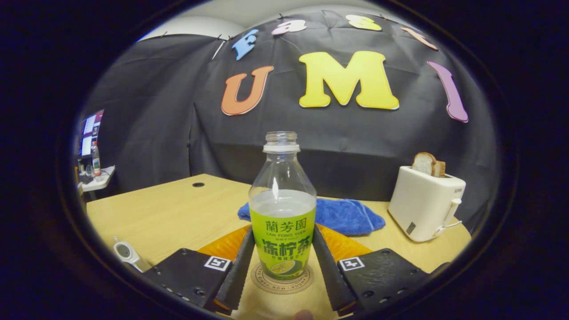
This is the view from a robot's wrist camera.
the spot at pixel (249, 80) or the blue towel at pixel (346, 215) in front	the blue towel at pixel (346, 215)
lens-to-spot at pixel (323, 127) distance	43.4 cm
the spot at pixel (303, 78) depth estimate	45.3 cm
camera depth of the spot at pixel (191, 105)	80.2 cm
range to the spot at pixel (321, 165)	45.2 cm
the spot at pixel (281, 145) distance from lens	11.1 cm
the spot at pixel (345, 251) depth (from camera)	7.8 cm
